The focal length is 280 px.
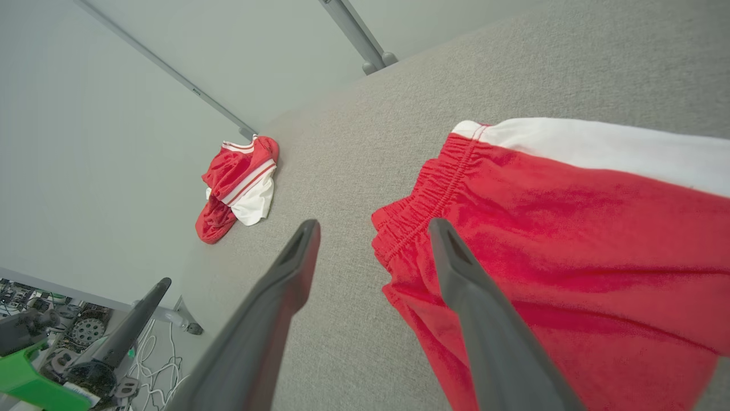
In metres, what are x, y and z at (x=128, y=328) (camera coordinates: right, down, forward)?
(-0.225, 0.118, 0.260)

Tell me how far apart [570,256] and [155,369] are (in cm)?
155.5

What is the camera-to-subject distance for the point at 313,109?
500mm

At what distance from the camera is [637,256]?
3.91 inches

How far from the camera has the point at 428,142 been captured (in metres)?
0.250

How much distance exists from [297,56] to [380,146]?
0.691 m

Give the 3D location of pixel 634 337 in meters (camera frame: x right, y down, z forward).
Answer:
(0.092, 0.045, 0.092)

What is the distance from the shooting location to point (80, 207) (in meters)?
0.926

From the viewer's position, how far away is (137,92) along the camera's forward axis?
1024 millimetres

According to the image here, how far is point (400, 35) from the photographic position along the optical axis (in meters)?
0.666

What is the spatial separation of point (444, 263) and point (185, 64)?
1.311 m

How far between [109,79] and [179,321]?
91.2 centimetres

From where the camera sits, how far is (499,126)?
0.502ft

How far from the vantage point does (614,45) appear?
0.189m

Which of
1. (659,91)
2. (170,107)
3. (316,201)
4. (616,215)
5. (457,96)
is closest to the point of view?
(616,215)

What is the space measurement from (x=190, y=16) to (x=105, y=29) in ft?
1.327

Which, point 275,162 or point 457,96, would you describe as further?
point 275,162

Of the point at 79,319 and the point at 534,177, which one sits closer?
the point at 534,177

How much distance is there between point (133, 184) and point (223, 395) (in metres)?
1.301

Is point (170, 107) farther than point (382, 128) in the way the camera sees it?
Yes

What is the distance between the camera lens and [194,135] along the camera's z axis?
1190 millimetres

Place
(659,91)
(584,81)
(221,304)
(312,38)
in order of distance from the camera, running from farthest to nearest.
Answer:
(312,38) → (221,304) → (584,81) → (659,91)

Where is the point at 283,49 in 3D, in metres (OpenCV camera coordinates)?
(-0.237, -0.456, 0.823)
